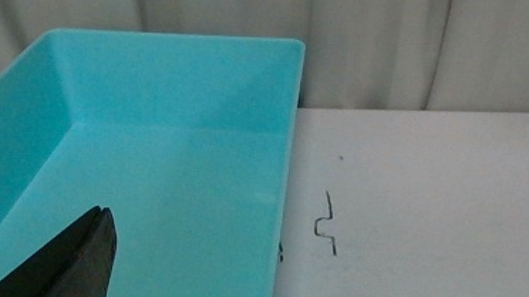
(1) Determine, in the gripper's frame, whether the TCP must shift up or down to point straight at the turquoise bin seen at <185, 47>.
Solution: down
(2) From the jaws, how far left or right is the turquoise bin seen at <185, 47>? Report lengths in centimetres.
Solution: 9.5 left
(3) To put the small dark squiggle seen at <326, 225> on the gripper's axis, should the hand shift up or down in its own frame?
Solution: down
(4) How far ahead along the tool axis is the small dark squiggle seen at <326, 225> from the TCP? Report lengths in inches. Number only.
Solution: 10.2
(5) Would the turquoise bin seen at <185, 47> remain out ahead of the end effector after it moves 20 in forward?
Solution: no
